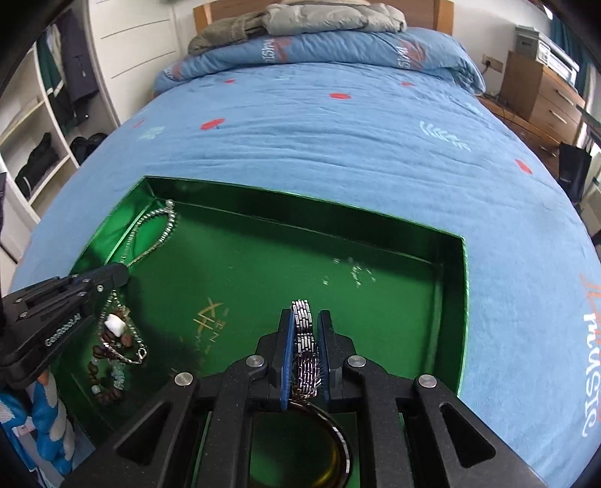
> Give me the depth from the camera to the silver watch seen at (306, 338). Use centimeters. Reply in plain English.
The silver watch seen at (306, 338) appears at a camera distance of 11.5 centimeters.
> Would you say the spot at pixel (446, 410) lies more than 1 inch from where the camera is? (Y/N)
Y
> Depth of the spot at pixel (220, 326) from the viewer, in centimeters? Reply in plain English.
Along the camera's viewing axis, the spot at pixel (220, 326) is 13.7 centimeters out.
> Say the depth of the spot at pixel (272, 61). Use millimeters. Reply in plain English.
Measured from the camera, the spot at pixel (272, 61) is 690 millimeters away.
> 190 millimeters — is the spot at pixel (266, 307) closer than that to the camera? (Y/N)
Y
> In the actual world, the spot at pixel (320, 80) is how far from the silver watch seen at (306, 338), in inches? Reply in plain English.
The spot at pixel (320, 80) and the silver watch seen at (306, 338) are 24.2 inches apart.
